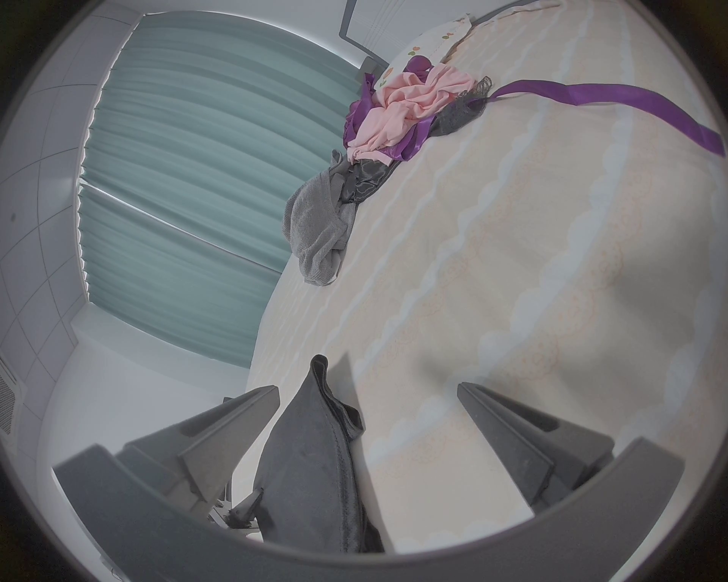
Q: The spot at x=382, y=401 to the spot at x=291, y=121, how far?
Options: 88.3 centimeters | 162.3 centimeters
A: 162.3 centimeters
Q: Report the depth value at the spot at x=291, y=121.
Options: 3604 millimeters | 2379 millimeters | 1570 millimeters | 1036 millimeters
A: 1036 millimeters
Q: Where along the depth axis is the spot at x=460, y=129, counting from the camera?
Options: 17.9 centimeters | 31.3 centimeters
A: 17.9 centimeters
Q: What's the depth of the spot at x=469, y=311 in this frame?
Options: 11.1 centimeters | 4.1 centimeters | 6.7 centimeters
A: 11.1 centimeters
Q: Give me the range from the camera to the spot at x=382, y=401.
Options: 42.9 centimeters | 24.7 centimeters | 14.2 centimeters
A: 14.2 centimeters
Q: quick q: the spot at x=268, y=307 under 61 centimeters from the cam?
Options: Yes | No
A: No
